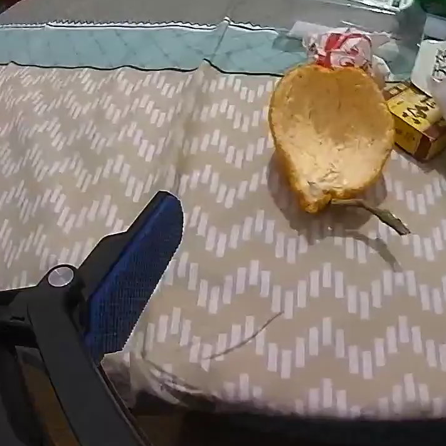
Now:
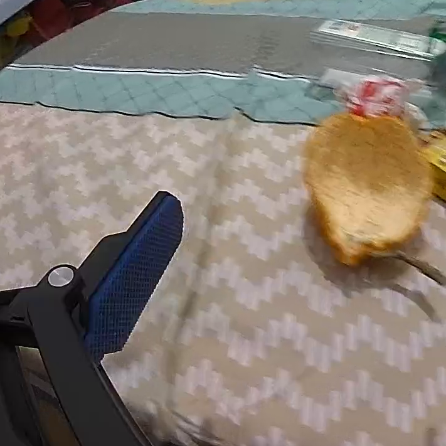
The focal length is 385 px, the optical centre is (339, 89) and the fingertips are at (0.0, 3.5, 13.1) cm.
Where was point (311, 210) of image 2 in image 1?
[276, 159]
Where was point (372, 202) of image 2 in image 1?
[335, 152]
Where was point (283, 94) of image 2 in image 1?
[251, 45]
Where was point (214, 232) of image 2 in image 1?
[182, 181]
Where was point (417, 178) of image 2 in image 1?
[380, 129]
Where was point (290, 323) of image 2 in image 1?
[256, 270]
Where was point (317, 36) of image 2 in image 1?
out of view
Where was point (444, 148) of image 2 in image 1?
[408, 101]
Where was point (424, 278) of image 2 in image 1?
[386, 227]
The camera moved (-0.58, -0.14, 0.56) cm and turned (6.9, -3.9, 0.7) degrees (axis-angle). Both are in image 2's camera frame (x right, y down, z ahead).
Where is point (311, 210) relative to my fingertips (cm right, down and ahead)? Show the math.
Same point in image 1: (276, 159)
Lens distortion: small
Corrected for the turn = (276, 159) rotated by (-6.9, 3.9, -0.7) degrees = (302, 208)
Shift in x = 302 − 311 = -9 px, too small to triangulate
Depth by eye ≈ 25.1 cm
Right of the camera ≈ -1.8 cm
Down from the camera ≈ 8.1 cm
Offset = (right, down, depth) − fingertips = (-1.8, 8.1, 25.1) − (0.0, 3.5, 13.1) = (-1.8, 4.6, 12.0) cm
Between the fingers? no
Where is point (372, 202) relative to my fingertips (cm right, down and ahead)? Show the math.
Same point in image 1: (335, 152)
Lens distortion: small
Corrected for the turn = (335, 152) rotated by (-6.9, 3.9, -0.7) degrees = (363, 201)
Shift in x = 363 − 372 = -9 px, too small to triangulate
Depth by eye ≈ 22.1 cm
Right of the camera ≈ 2.0 cm
Down from the camera ≈ 6.7 cm
Offset = (right, down, depth) − fingertips = (2.0, 6.7, 22.1) − (0.0, 3.5, 13.1) = (2.0, 3.2, 9.0) cm
Between the fingers? no
